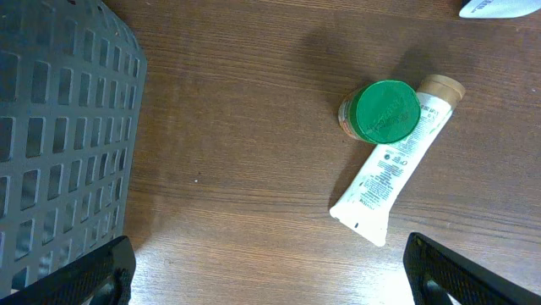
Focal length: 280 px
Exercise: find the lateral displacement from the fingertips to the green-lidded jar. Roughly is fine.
Right 11 cm.

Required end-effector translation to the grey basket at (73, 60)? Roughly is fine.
Left 15 cm, up 4 cm, forward 14 cm.

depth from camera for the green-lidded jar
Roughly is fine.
28 cm.

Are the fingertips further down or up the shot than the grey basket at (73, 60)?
Down.

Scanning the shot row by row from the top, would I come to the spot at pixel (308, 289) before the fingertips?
No.

